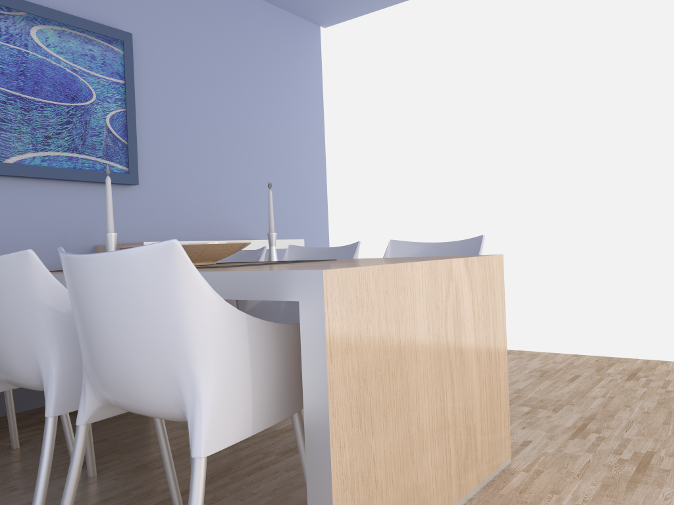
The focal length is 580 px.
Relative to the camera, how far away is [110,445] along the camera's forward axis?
237cm

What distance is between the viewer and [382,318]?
1383 mm

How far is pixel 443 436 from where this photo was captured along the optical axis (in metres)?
1.61

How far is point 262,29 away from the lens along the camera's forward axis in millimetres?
4474

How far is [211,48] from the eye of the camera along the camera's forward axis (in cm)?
406

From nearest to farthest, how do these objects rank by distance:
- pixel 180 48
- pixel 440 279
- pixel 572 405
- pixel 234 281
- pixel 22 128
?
pixel 234 281, pixel 440 279, pixel 572 405, pixel 22 128, pixel 180 48

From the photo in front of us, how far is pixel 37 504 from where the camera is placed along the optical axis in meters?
1.44

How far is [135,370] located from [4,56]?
2.42 meters

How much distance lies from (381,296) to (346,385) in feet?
0.77

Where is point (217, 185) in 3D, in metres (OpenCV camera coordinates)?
(-0.83, -0.46, 4.06)

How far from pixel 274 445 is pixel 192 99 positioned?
2512 mm

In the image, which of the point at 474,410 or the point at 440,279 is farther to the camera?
the point at 474,410

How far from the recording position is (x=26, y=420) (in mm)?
2801

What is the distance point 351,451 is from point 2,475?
152 centimetres

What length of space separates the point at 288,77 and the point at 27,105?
7.21 ft

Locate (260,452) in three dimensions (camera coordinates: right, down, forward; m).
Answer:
(-0.29, 0.76, 2.21)

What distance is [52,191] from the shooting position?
3.13 meters

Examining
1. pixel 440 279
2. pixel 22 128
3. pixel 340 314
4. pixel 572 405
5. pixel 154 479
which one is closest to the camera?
pixel 340 314

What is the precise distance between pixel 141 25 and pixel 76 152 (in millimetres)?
984

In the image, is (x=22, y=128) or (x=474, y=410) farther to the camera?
(x=22, y=128)

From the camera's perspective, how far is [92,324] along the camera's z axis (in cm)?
123

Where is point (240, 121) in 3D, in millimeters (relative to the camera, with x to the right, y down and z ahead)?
(-703, -957, 4255)

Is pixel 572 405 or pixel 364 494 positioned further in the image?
pixel 572 405
